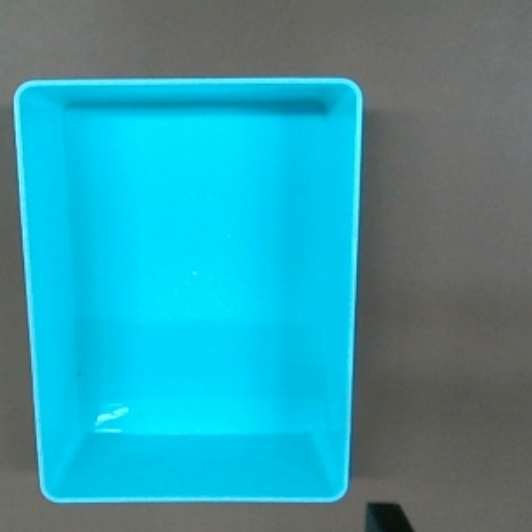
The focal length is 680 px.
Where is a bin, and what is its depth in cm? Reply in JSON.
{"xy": [192, 289], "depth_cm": 57.0}
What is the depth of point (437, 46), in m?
0.530
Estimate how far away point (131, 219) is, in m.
0.558
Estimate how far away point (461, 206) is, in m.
0.554
